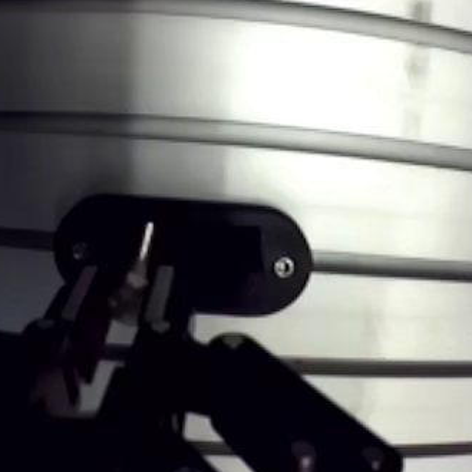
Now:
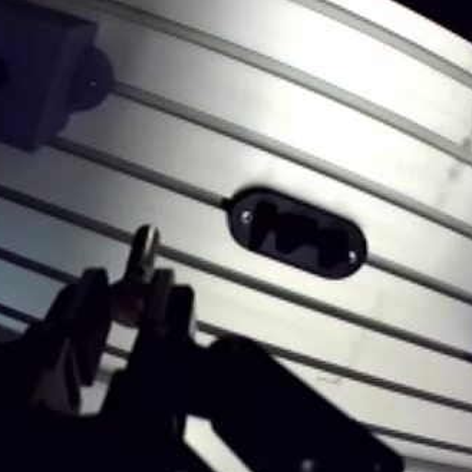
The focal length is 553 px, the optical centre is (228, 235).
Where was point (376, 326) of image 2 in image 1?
[380, 368]
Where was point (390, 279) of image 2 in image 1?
[373, 284]
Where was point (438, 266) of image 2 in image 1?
[443, 238]
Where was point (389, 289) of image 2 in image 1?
[376, 301]
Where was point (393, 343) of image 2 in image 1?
[417, 386]
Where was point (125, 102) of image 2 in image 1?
out of view
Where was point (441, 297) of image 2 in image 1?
[471, 289]
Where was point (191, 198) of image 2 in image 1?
out of view
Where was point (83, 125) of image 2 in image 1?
out of view
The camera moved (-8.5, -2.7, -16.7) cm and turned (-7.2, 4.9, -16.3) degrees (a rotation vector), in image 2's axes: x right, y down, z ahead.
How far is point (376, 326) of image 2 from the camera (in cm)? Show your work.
Match in image 1: (380, 368)
Lens distortion: too large to triangulate
Estimated depth ≈ 43.0 cm
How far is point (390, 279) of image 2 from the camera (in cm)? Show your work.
Match in image 1: (373, 284)
Lens distortion: too large to triangulate
Estimated depth ≈ 40.8 cm
